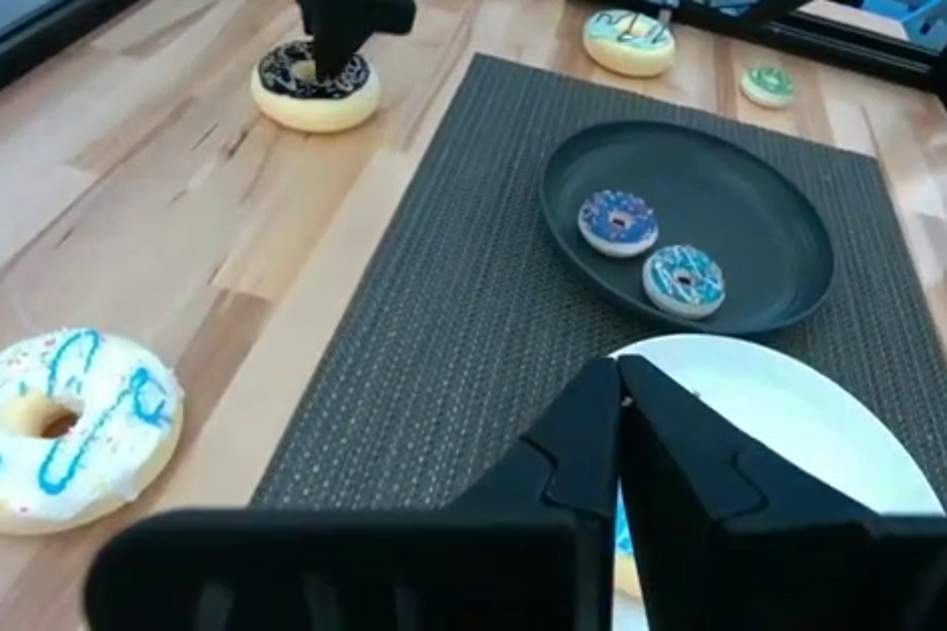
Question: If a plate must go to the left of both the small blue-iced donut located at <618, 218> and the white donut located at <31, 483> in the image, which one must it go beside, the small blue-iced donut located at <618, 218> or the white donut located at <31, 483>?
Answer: The white donut.

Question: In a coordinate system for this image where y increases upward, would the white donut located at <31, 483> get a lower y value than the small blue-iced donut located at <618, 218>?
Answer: Yes.

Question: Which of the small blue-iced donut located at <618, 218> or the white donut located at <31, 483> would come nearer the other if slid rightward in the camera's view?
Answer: The white donut.

